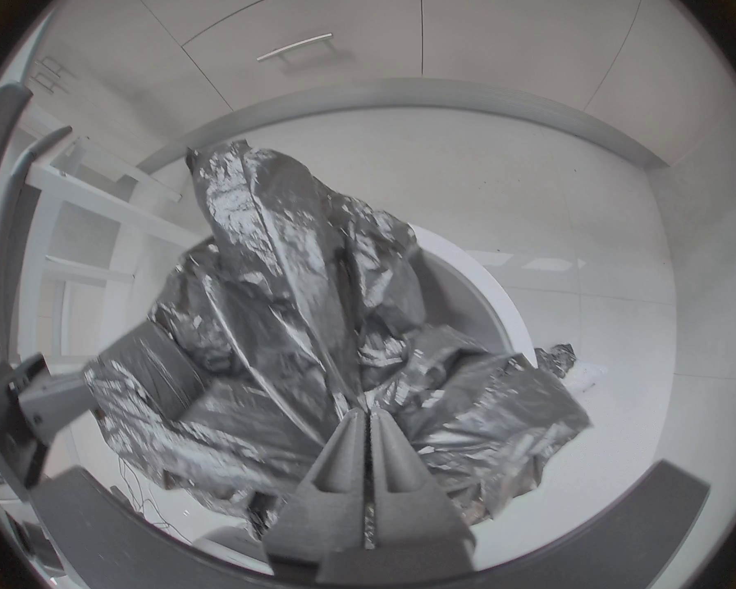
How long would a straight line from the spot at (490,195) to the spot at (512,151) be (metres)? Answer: Roughly 0.156 m.
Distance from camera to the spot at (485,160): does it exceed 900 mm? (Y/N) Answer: N
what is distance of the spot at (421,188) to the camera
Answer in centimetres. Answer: Close to 38.5 cm.
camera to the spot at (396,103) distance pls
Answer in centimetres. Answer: 42.2 cm, roughly.
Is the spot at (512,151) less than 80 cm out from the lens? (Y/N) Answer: Y
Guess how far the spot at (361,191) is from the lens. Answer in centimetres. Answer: Approximately 40.3 cm.
